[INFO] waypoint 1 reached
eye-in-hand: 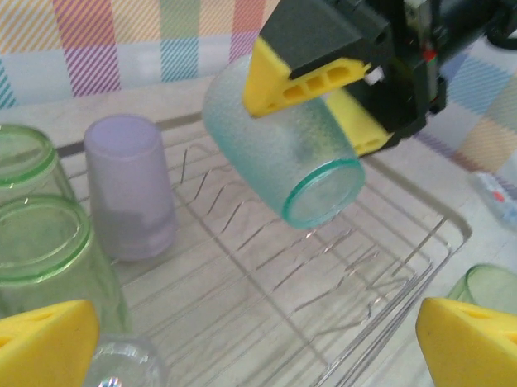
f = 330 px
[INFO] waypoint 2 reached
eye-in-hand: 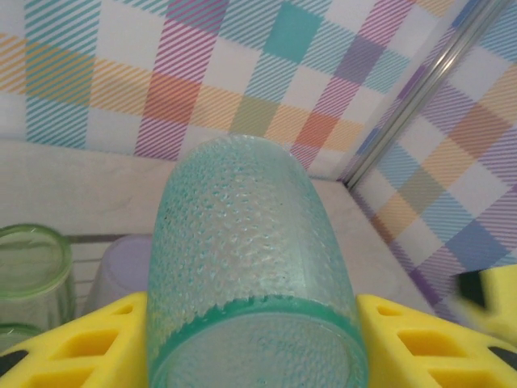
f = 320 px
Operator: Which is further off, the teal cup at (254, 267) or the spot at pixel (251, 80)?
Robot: spot at pixel (251, 80)
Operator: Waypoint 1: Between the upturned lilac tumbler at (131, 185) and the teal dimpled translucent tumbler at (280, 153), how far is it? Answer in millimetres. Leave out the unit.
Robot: 144
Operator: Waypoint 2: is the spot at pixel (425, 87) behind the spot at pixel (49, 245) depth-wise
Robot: Yes
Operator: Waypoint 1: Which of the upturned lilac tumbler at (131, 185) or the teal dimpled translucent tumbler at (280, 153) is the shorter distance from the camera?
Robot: teal dimpled translucent tumbler
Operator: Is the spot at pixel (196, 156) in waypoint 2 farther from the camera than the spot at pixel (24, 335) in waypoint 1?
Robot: Yes
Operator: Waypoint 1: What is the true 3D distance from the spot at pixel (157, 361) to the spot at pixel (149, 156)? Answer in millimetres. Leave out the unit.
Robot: 150
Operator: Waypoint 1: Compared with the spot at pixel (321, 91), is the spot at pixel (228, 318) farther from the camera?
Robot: Yes
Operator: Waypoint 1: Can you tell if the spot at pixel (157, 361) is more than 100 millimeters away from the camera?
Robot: Yes
